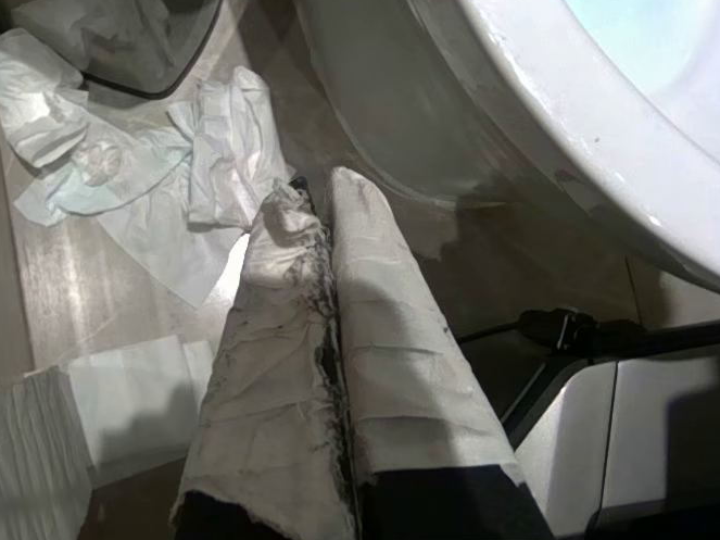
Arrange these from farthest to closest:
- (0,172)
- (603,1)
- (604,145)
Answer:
(0,172), (603,1), (604,145)

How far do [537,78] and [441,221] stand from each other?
43.1 cm

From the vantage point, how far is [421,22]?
0.368 meters

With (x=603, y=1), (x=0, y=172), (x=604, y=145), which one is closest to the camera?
(x=604, y=145)

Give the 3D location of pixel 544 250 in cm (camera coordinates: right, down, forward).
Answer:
(18.9, -2.1, 77.0)

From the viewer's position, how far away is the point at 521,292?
2.479 feet

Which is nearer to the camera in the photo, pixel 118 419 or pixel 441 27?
pixel 441 27

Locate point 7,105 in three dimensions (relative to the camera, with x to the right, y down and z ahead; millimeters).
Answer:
(-348, -162, 644)

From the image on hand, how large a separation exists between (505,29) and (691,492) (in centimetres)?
33.2

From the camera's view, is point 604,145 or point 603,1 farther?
point 603,1

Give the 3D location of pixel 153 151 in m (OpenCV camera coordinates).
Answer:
(-0.206, -0.117, 0.674)

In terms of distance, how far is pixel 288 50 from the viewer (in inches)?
28.88

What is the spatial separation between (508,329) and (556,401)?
0.706 feet

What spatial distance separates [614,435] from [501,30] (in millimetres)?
284

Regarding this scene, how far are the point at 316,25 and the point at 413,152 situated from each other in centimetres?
16.7

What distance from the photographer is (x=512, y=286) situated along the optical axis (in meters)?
0.754

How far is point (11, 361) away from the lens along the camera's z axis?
58.2 cm

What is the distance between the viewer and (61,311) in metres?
0.653

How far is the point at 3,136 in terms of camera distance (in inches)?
25.67

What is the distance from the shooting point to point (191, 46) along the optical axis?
65.9cm

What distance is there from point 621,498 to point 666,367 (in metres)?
0.089

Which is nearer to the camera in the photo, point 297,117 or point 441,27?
point 441,27

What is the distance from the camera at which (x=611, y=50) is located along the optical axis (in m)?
0.508
